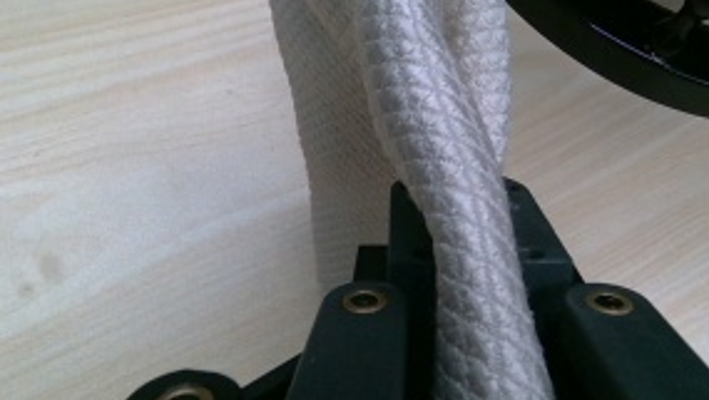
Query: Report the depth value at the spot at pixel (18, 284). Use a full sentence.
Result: Measured from the camera, the spot at pixel (18, 284) is 0.172 meters away.
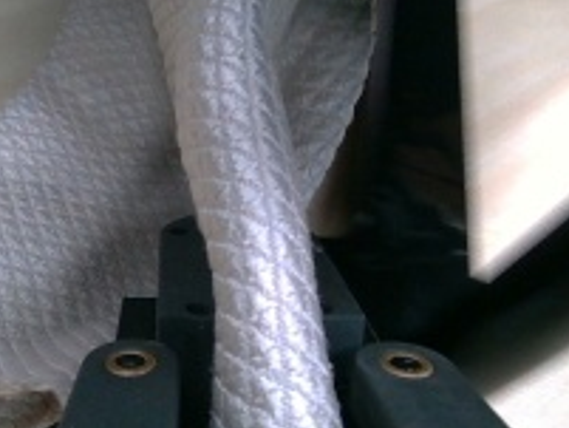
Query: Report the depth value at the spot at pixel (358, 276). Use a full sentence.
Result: Measured from the camera, the spot at pixel (358, 276) is 0.141 meters away.
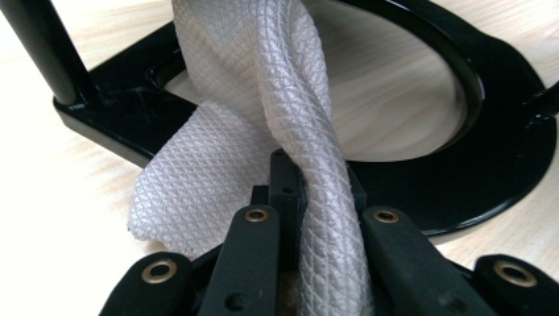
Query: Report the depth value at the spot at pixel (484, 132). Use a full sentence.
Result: Measured from the camera, the spot at pixel (484, 132) is 0.152 meters away.
